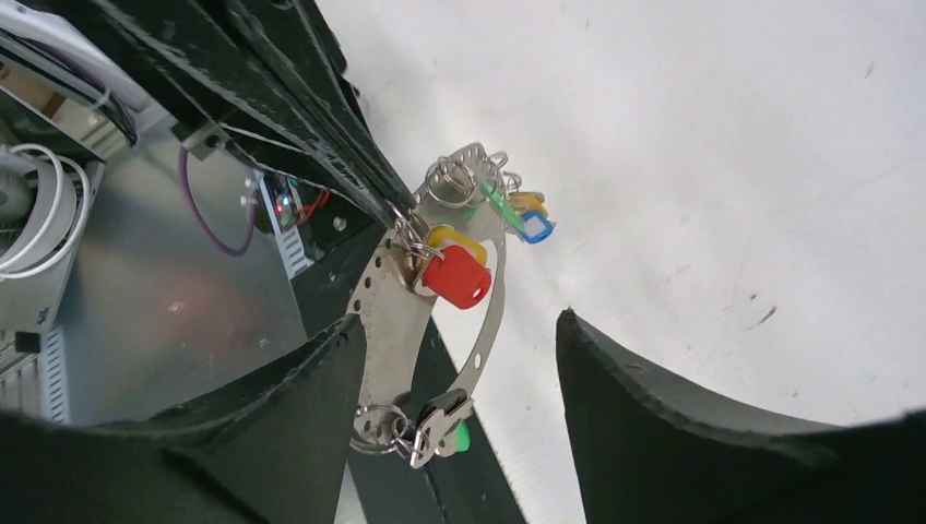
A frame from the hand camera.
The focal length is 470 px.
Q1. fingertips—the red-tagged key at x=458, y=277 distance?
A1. 4 centimetres.

